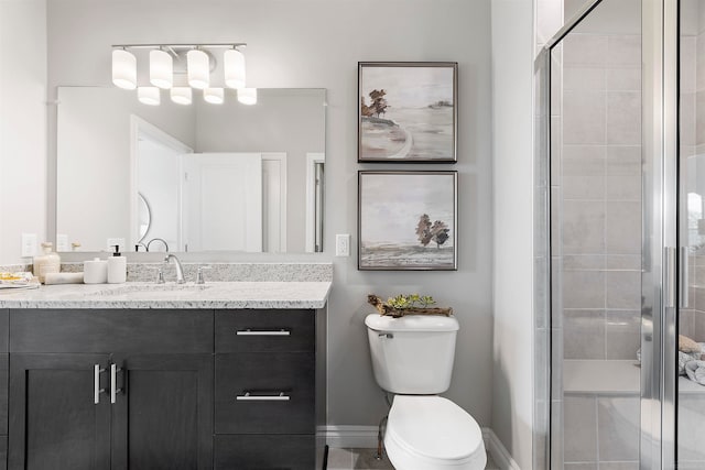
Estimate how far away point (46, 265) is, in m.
2.07
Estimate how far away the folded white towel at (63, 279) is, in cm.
205.9
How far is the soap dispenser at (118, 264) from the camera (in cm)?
208.9
